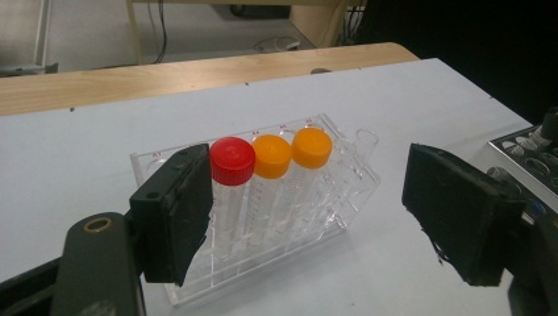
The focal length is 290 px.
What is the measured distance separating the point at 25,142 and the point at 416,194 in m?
0.326

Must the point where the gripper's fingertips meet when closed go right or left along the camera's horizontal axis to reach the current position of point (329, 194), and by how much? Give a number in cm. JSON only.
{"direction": "right", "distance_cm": 2.5}

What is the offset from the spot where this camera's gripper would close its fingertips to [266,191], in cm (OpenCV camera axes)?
(-1.6, 1.6, 4.2)

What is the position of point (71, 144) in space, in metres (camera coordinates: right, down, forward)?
(-0.197, -0.013, 0.270)

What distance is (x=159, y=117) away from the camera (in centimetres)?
31.3

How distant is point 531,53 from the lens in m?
0.799

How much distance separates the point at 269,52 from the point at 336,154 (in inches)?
71.13

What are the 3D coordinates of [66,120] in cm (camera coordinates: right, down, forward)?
(-21.6, -3.8, 28.8)

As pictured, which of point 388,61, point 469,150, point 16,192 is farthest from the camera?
point 388,61

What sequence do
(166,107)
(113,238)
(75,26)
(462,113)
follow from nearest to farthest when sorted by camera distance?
(113,238) < (166,107) < (462,113) < (75,26)

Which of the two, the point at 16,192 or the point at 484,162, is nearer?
the point at 16,192

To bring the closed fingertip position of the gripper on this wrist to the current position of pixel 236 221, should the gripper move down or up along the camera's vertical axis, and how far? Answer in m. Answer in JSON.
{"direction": "down", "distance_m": 0.034}

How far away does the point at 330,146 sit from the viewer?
14.9 centimetres

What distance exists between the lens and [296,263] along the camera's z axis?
0.753ft

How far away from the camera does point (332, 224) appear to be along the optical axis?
0.821ft

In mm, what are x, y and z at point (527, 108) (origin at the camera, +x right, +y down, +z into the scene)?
(717, -143, 818)

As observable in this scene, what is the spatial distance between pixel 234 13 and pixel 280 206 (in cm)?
233.7

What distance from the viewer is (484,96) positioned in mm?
475

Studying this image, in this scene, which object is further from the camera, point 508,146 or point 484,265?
point 508,146

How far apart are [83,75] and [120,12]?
76.90 inches

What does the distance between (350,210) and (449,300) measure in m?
0.109

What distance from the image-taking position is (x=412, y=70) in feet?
1.629

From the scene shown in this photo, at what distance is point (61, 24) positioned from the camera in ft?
5.531

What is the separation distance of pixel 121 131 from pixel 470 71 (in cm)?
108.2

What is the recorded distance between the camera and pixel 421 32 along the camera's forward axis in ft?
3.656

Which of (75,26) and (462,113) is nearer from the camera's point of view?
(462,113)

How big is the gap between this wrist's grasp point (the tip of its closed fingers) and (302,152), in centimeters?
3.4
